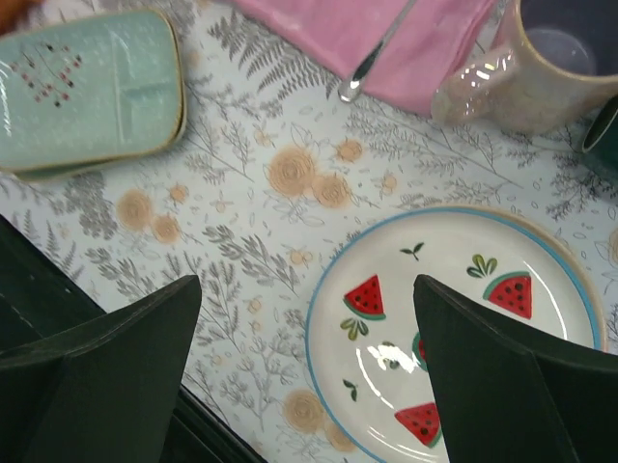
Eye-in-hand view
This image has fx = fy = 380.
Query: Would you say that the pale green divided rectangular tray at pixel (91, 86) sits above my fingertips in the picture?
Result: Yes.
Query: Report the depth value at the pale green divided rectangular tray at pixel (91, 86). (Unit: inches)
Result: 14.5 inches.
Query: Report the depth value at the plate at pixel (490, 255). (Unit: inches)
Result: 11.0 inches.
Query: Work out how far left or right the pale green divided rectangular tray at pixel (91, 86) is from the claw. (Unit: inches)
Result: 8.4 inches left.
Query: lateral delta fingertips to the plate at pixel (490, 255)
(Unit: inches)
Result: 5.3 inches right.
